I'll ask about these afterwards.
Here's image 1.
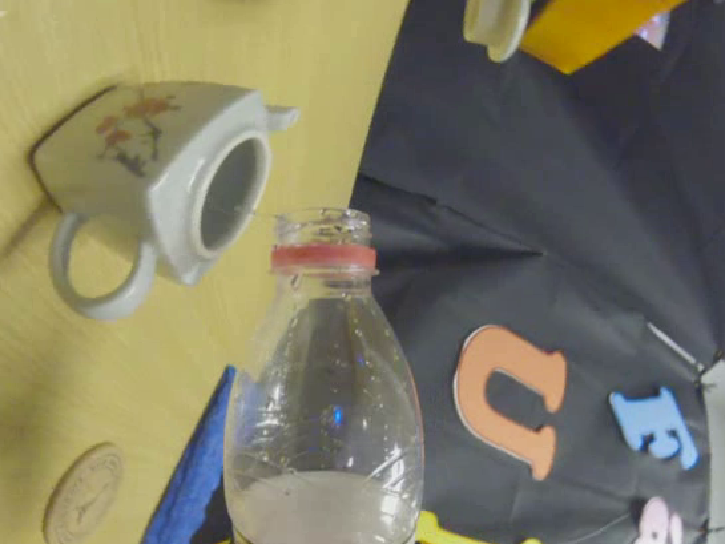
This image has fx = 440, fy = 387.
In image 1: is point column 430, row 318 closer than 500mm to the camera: no
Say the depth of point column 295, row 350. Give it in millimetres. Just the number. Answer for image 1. 104
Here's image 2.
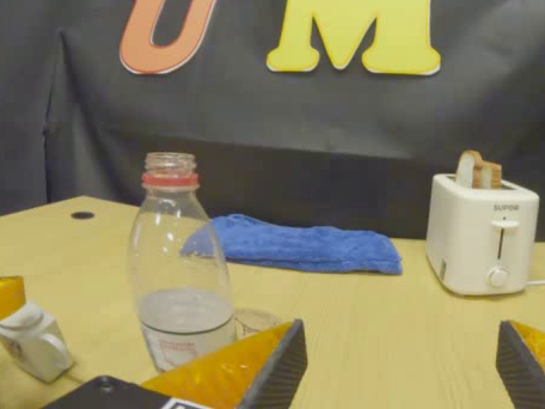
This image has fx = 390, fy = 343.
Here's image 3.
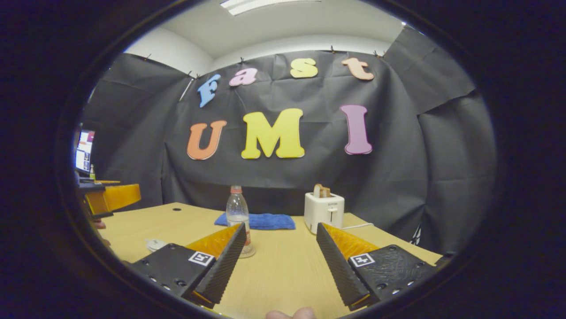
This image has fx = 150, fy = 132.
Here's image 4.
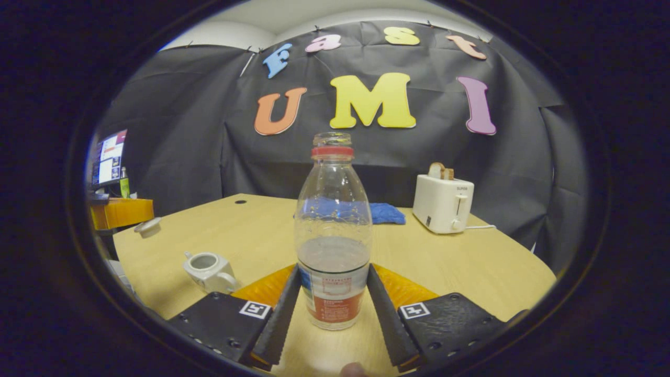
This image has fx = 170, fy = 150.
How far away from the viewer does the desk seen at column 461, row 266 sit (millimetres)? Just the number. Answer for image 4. 218
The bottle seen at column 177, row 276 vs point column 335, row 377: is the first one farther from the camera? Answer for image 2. no
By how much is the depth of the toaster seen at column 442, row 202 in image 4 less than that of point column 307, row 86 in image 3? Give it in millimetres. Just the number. 360
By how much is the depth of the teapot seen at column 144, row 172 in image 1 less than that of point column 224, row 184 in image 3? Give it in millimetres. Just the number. 609
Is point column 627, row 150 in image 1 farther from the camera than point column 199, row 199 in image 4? yes
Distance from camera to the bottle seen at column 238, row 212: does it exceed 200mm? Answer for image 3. yes
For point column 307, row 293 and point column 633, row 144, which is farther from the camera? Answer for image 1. point column 633, row 144
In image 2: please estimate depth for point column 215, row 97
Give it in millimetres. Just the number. 724
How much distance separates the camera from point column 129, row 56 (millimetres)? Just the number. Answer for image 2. 831
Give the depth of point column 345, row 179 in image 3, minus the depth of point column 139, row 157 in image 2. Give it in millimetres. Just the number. -235
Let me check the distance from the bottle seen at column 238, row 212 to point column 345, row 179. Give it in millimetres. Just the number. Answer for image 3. 493
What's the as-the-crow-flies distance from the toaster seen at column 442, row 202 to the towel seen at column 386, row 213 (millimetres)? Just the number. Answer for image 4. 186
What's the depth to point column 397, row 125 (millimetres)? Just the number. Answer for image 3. 533
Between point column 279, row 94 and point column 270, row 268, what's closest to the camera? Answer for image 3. point column 270, row 268
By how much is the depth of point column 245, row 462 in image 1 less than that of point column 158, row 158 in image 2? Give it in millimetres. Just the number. 109
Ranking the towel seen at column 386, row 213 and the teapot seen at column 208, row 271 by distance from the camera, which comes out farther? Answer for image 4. towel
